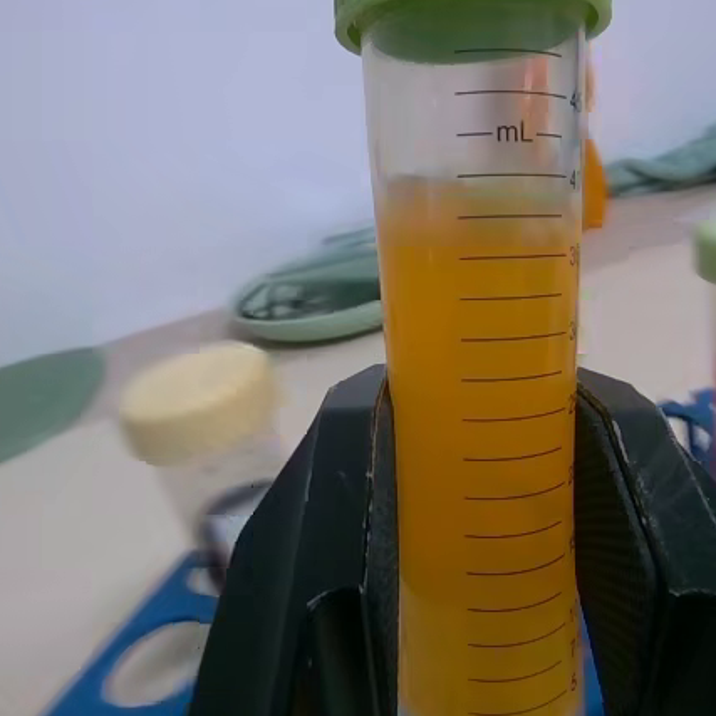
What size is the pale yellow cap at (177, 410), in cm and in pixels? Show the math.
Actual size ≈ 3.5 cm
Edges: (122, 430), (273, 378)
Size in the image = √((273 - 122)² + (430 - 378)²) = 160 px
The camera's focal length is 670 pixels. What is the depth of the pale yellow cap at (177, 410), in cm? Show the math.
Depth = focal length · actual size / size in the image = 670 · 3.5 / 160 = 14.7 cm
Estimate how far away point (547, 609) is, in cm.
8.6
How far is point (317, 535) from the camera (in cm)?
6.2
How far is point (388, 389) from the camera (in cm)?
8.9
